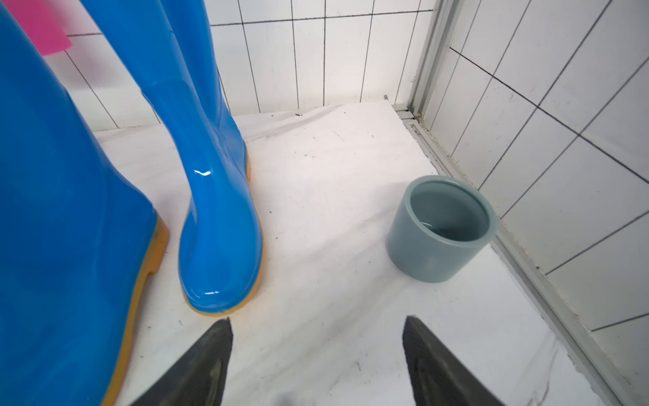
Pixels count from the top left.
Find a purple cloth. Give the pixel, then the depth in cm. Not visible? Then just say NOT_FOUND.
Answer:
NOT_FOUND
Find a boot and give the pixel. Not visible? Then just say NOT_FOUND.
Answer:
(217, 211)
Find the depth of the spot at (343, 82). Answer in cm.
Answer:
approximately 44.4 cm
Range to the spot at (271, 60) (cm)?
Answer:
approximately 39.8 cm
